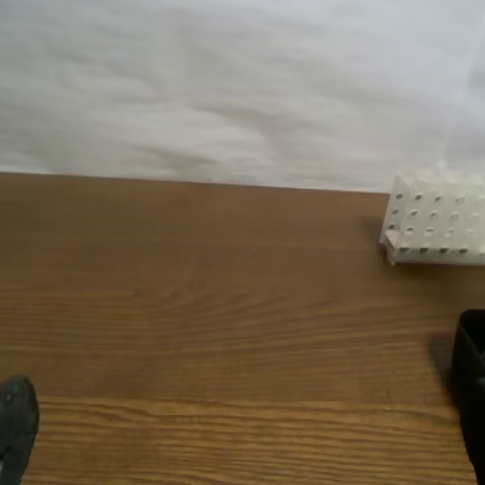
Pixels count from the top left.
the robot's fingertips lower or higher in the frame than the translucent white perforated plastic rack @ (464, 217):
lower
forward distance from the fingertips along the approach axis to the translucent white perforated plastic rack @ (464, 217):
35.5 cm
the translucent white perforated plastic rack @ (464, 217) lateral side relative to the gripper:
right
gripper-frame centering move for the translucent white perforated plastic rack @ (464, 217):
21.6 cm to the right, 10.2 cm down
